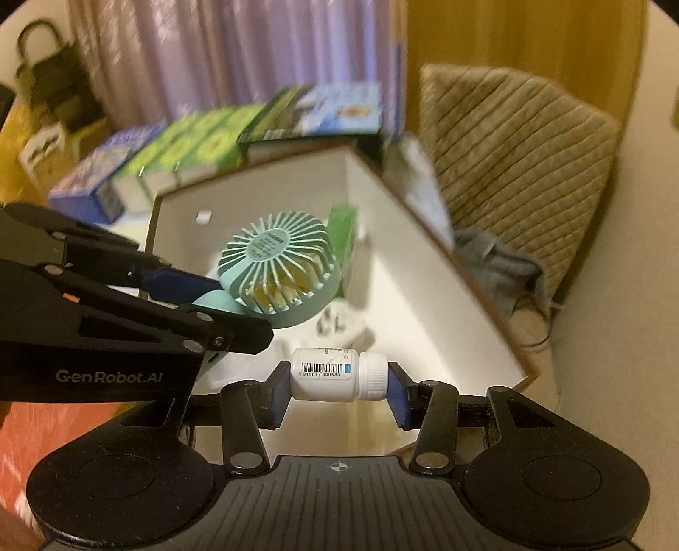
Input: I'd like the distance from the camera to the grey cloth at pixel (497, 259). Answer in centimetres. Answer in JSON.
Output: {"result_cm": 60.6}
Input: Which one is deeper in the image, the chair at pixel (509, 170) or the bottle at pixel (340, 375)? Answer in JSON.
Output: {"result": "chair"}
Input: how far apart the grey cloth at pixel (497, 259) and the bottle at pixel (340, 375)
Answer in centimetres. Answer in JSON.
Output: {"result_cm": 59.6}
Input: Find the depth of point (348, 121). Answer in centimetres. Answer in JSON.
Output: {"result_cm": 38.8}
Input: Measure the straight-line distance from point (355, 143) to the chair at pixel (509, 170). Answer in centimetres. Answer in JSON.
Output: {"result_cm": 33.9}
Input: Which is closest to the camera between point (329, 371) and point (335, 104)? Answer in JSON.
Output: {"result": "point (329, 371)"}
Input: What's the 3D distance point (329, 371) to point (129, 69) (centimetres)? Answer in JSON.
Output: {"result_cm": 200.6}
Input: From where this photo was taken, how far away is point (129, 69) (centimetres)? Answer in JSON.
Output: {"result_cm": 113.7}
